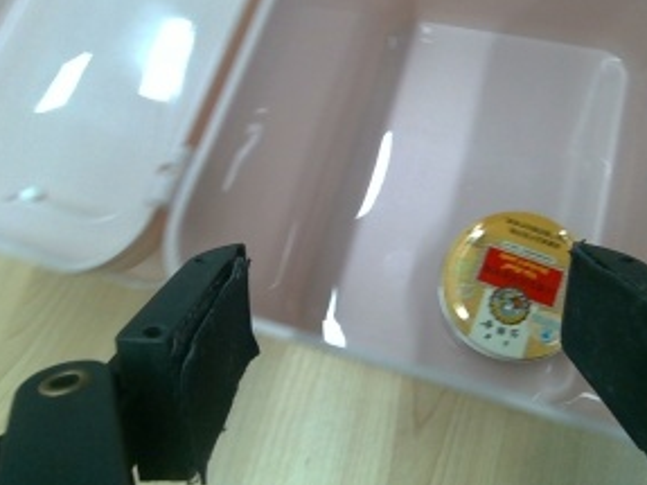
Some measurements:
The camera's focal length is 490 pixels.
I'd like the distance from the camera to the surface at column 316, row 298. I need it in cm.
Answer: 26.6 centimeters
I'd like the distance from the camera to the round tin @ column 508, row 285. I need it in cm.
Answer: 22.4 centimeters
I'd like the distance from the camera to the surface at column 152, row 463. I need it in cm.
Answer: 7.5 centimeters
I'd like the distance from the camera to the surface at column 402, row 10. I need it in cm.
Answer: 31.3 centimeters
